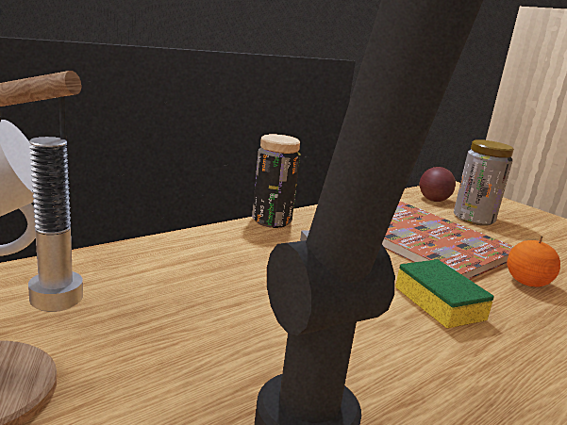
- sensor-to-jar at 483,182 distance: 85.1 centimetres.
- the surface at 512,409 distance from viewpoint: 43.9 centimetres.
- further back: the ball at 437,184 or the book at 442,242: The ball.
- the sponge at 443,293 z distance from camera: 55.7 centimetres.
